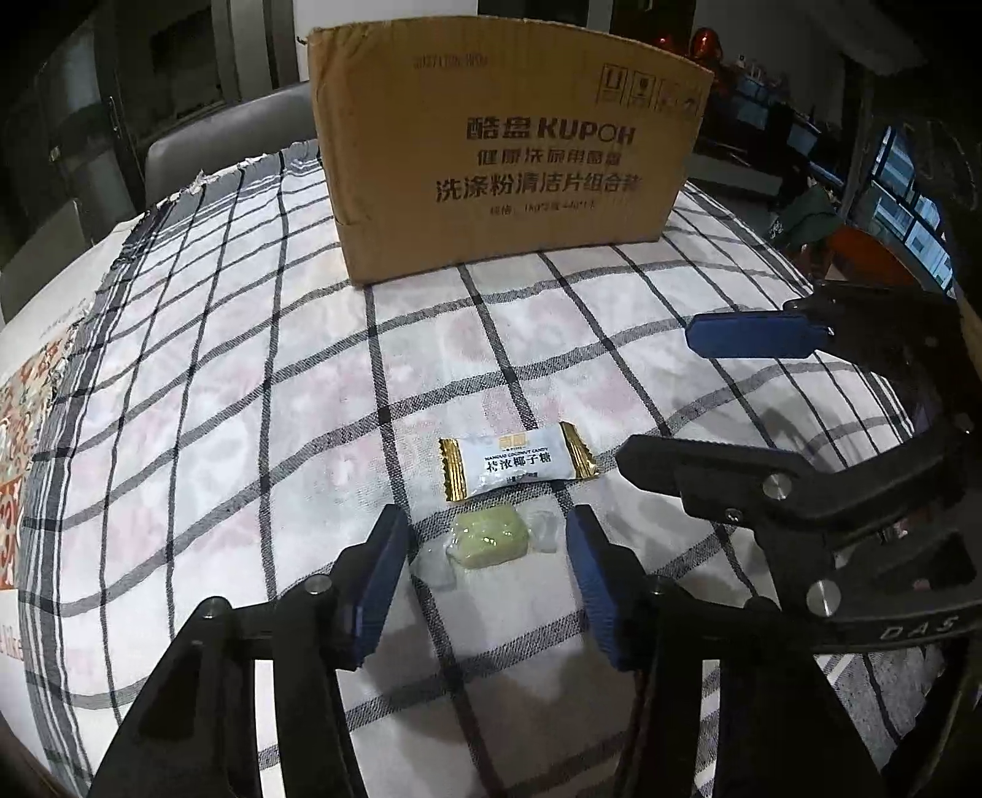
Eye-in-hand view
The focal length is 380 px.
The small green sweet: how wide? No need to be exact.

Approximately 1 inch

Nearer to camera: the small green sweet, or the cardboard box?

The small green sweet

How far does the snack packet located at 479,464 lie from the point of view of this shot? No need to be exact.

Approximately 6 inches

